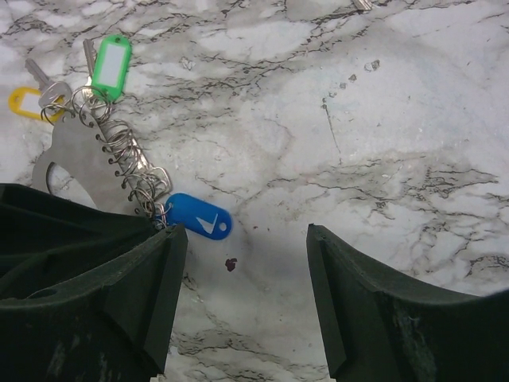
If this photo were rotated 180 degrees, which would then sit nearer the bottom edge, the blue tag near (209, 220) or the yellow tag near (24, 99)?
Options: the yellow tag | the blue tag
the yellow tag
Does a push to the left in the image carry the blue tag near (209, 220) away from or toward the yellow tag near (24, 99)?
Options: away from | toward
toward
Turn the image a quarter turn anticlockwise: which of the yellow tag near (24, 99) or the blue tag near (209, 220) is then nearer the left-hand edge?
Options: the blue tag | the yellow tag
the yellow tag
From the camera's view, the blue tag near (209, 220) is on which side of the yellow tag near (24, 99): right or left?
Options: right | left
right
